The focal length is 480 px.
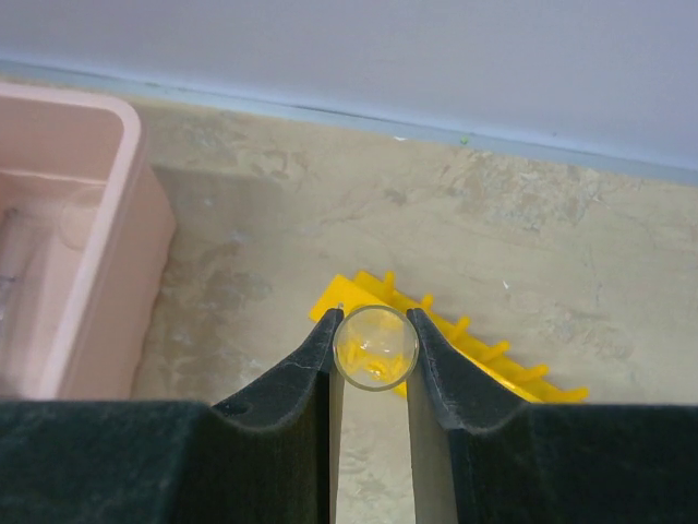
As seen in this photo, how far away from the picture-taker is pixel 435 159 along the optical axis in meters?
0.48

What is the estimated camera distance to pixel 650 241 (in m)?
0.45

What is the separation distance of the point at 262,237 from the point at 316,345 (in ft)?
1.17

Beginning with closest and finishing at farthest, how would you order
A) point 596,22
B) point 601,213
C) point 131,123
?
point 131,123, point 596,22, point 601,213

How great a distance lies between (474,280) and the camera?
439mm

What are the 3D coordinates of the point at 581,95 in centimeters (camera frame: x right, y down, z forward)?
(21.7, -15.5, 42.8)

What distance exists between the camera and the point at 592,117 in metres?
0.45

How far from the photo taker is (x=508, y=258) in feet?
1.46

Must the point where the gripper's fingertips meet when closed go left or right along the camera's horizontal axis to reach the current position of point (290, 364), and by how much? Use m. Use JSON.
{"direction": "left", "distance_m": 0.020}

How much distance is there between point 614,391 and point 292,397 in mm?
414

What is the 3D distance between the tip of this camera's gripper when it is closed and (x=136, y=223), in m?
0.26

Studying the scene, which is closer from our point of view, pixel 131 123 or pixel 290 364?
pixel 290 364

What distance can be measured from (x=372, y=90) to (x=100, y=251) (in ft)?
0.99

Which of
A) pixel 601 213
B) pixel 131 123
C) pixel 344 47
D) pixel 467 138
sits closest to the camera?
pixel 131 123

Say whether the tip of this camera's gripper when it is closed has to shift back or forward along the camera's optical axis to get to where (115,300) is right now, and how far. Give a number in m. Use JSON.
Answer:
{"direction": "forward", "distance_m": 0.187}

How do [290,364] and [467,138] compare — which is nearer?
[290,364]

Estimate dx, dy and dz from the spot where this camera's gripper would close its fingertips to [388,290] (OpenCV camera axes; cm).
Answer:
(2.7, 0.8, 26.9)

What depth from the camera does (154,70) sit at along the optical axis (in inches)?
20.17

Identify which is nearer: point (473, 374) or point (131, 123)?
point (473, 374)

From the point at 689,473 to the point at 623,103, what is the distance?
0.49 meters

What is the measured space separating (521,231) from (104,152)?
1.225ft

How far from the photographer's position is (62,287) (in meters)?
0.44

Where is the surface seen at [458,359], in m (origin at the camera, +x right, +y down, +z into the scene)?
(0.023, 0.021, 0.099)

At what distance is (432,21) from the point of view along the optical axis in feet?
1.27

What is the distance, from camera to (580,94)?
42.8 cm

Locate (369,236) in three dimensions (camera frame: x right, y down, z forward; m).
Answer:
(0.020, -0.024, 0.455)

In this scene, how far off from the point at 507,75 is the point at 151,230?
13.28 inches
